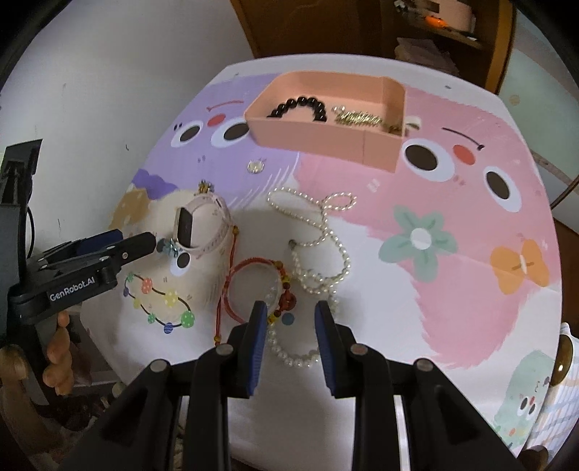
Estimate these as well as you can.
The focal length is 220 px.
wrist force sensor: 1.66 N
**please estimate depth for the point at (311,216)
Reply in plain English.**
Roughly 20.3 centimetres from the viewpoint.

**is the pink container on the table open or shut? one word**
Open

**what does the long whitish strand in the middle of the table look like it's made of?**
Pearl-like beads

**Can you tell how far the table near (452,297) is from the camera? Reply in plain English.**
About 14.9 centimetres.

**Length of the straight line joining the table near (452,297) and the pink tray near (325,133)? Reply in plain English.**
Approximately 19.2 centimetres.

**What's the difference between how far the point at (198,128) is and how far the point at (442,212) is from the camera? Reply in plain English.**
Depth difference is 13.0 centimetres.

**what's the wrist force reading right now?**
1.66 N

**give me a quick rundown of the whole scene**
A round-cornered table painted with pastel flowers and cartoon eyes has several beaded strands and a watch-like band lying on it. A pink tray toward the back holds a black beaded piece and a pale gold one. Black gripper fingers come in from the bottom, and a hand is visible at the left next to another black device.

